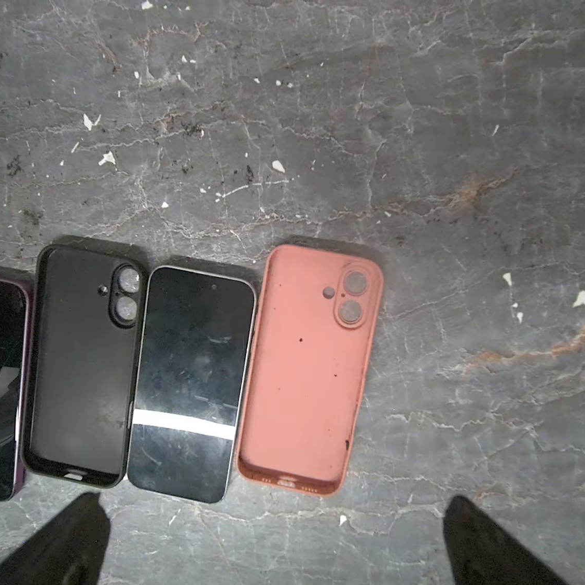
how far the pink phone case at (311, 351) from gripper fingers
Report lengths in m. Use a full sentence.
The gap between the jaw tips and the pink phone case at (311, 351) is about 0.142 m.
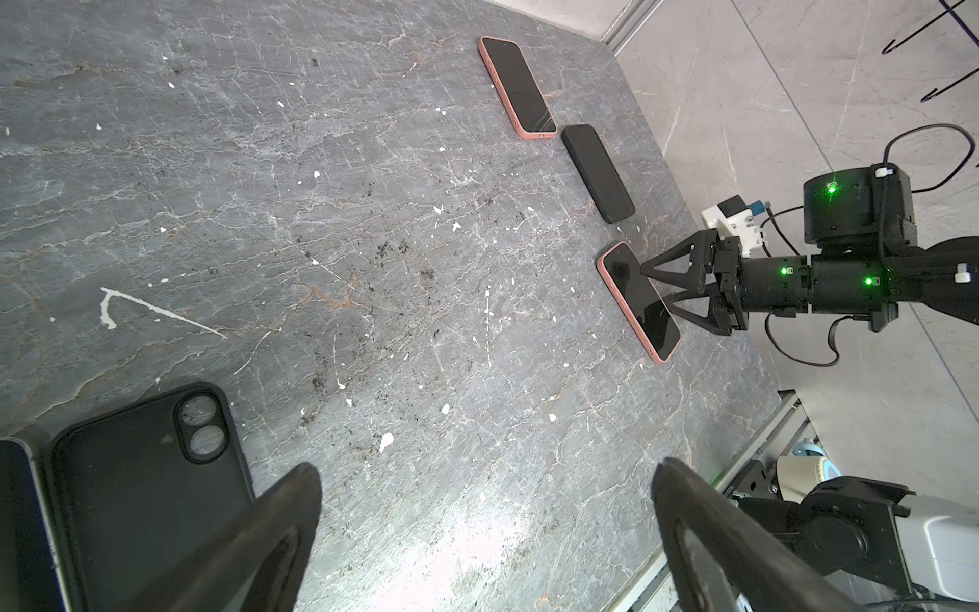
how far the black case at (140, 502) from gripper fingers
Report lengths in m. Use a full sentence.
The gap between the jaw tips and the black case at (140, 502) is about 0.215 m.
